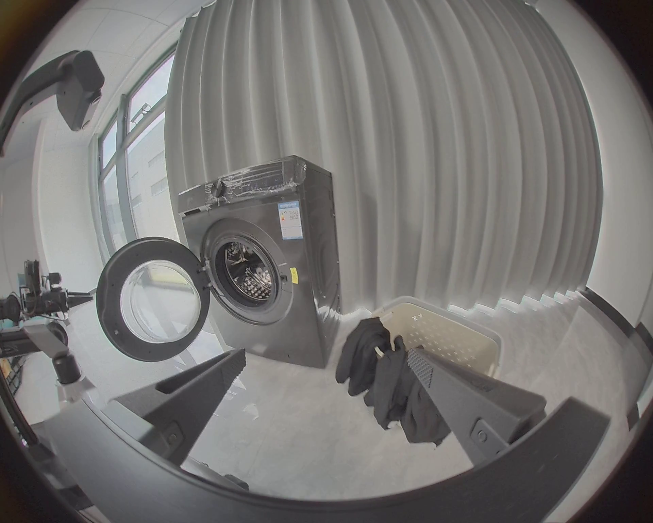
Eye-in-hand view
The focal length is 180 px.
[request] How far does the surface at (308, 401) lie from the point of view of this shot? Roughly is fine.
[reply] 58 centimetres
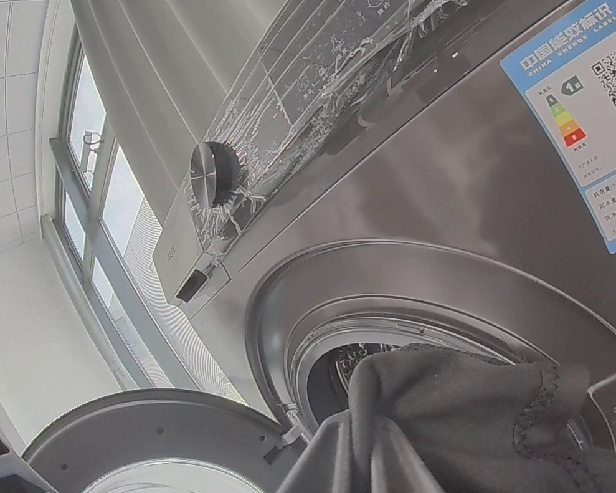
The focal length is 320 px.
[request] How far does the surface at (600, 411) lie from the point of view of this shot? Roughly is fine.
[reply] 15 centimetres
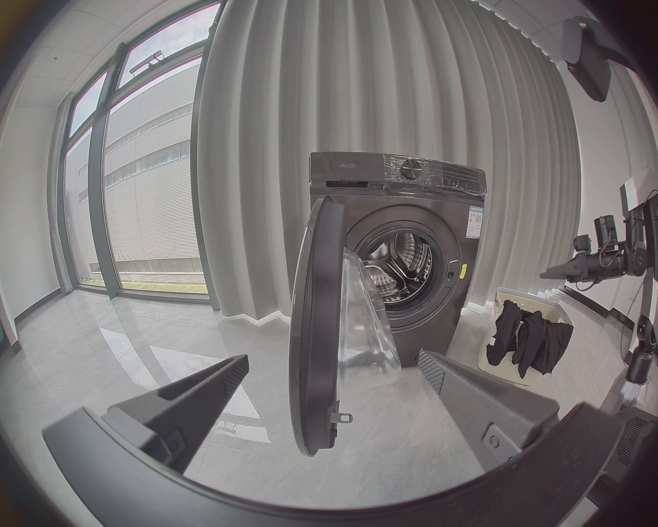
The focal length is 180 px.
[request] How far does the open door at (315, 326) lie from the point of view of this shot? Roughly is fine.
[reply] 15 centimetres
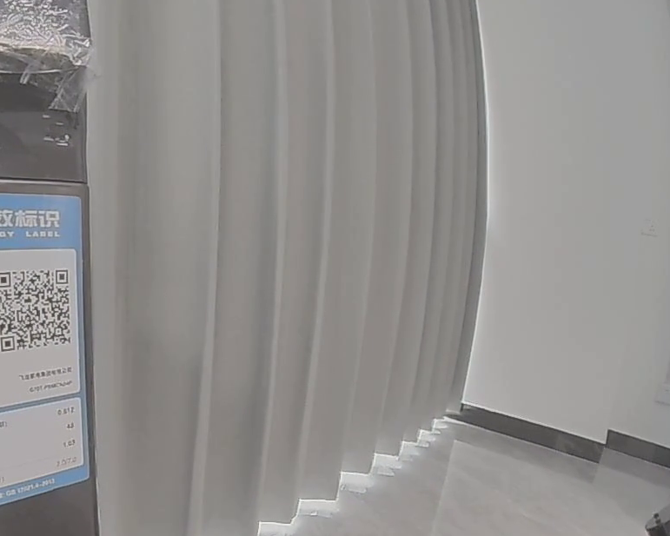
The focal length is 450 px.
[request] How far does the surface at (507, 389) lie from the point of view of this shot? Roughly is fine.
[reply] 226 centimetres
